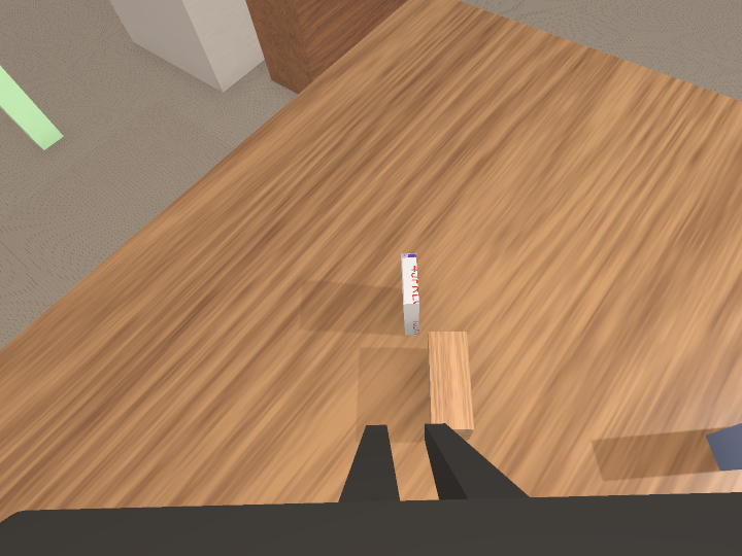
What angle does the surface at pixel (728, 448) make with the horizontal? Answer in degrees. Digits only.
90
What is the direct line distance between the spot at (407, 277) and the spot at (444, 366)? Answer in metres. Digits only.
0.063
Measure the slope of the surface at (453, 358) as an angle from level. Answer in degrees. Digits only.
0
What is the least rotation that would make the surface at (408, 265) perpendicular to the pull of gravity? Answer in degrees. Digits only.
0
